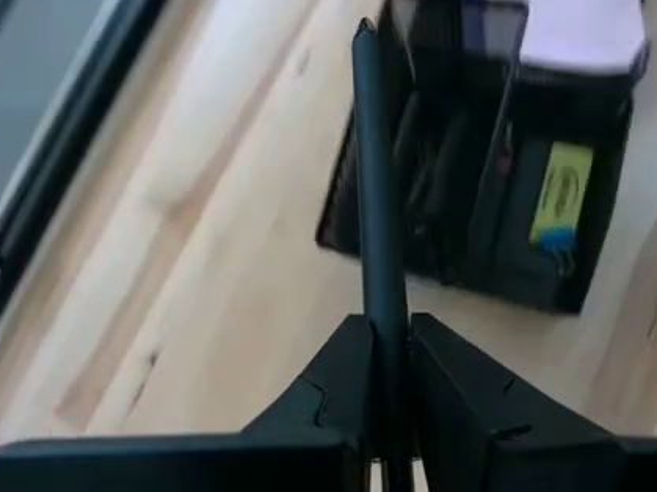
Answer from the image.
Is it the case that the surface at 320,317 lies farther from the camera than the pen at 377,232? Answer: Yes.
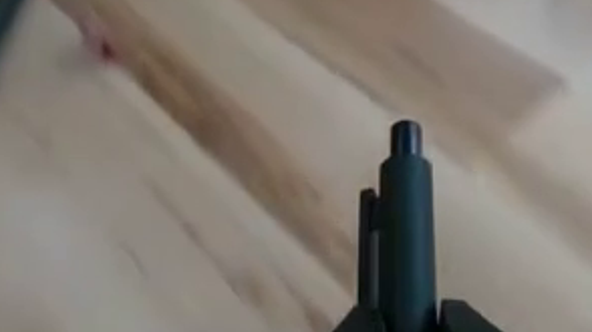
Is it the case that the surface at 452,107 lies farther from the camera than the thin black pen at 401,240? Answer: Yes.
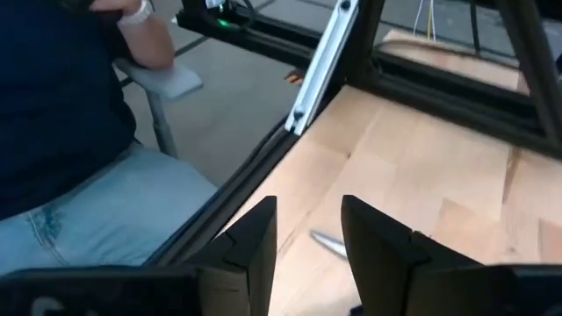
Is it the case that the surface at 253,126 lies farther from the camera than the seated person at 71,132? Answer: Yes.
